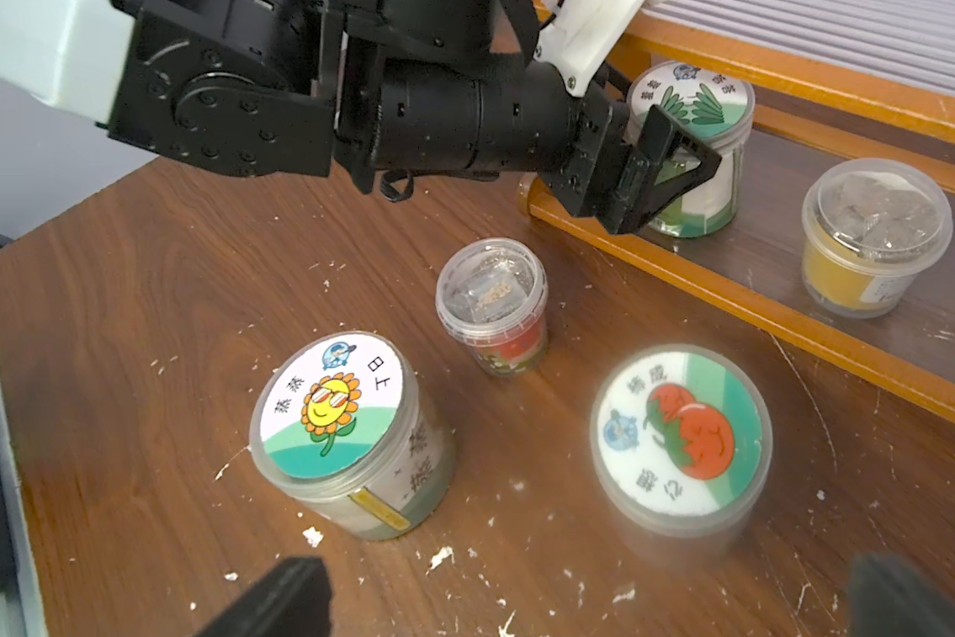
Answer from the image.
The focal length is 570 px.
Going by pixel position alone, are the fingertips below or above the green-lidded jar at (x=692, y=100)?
below

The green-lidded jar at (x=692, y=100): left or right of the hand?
right

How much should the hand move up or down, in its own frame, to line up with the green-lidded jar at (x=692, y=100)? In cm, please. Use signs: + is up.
+1.8

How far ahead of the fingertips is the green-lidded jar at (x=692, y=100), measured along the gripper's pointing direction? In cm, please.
28.9

